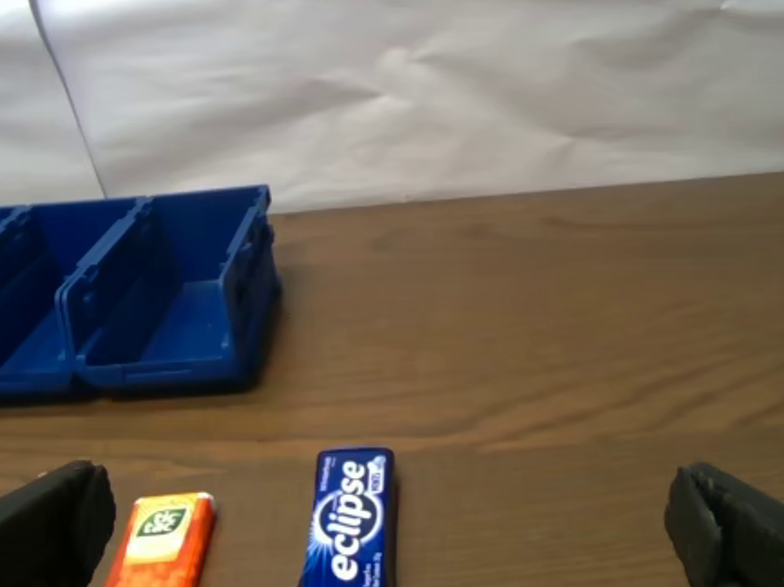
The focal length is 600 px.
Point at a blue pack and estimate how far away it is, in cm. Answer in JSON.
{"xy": [348, 571], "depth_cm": 24.3}
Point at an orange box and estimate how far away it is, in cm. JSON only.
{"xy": [154, 575], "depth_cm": 25.4}
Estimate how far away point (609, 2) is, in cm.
52.3
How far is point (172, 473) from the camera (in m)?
0.325
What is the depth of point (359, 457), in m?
0.293
